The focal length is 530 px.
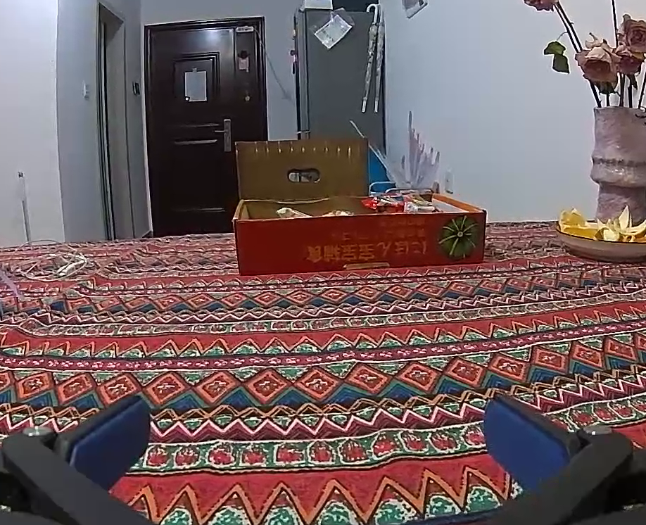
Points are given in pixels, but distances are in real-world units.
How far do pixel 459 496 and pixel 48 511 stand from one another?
0.651ft

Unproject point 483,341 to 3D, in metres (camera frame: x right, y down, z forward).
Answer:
(0.129, 0.064, 0.408)

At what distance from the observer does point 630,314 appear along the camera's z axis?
0.443 meters

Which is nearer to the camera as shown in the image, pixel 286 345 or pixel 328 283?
pixel 286 345

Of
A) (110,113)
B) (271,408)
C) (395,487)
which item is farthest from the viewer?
(110,113)

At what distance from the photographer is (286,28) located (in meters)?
4.590

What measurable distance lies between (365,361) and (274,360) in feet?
0.222

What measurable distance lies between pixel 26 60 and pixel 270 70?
8.513 ft

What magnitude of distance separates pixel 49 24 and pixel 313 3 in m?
1.608

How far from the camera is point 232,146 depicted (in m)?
4.798

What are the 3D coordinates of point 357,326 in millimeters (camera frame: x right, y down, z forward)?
(30, 55, 455)

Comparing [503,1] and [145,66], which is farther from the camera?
[145,66]

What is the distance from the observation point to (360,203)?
83.3cm

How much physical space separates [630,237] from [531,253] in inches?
5.83

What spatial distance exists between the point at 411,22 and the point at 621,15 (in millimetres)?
1738

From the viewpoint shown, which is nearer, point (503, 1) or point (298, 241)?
point (298, 241)

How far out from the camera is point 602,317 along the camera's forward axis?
1.459 ft

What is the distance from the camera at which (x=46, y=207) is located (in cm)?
267.0

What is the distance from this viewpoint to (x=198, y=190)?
4840 millimetres

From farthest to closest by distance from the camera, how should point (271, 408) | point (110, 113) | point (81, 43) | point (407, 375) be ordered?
1. point (110, 113)
2. point (81, 43)
3. point (407, 375)
4. point (271, 408)

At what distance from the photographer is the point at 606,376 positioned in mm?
329

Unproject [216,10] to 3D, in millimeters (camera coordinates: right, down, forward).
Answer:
(-993, -2365, 4460)

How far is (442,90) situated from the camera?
7.106 feet
